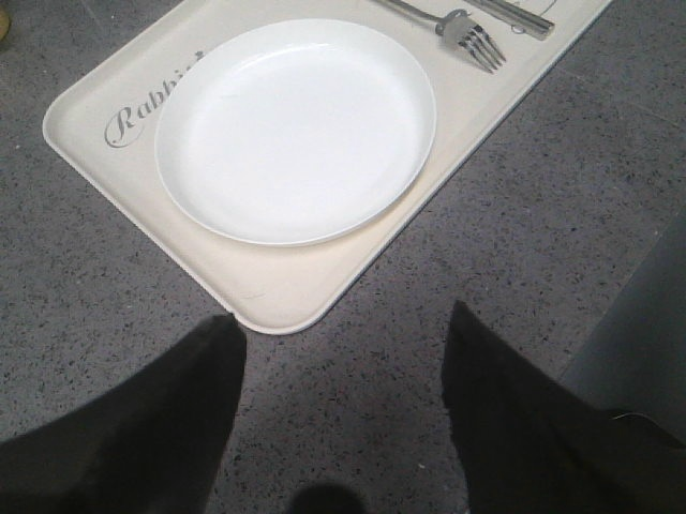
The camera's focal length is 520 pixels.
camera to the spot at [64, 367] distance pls Approximately 30.4 centimetres
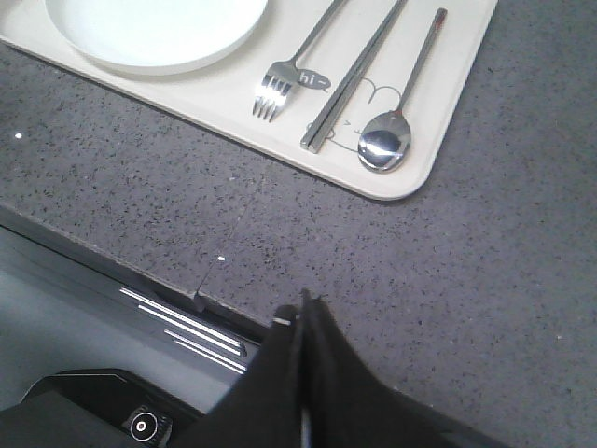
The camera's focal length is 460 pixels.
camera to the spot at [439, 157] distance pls Approximately 34.7 centimetres
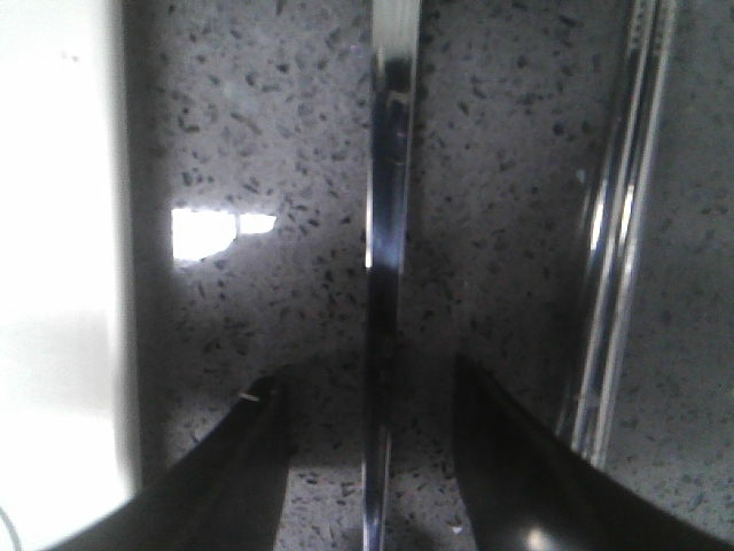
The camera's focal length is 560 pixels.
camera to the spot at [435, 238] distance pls Approximately 11.4 centimetres
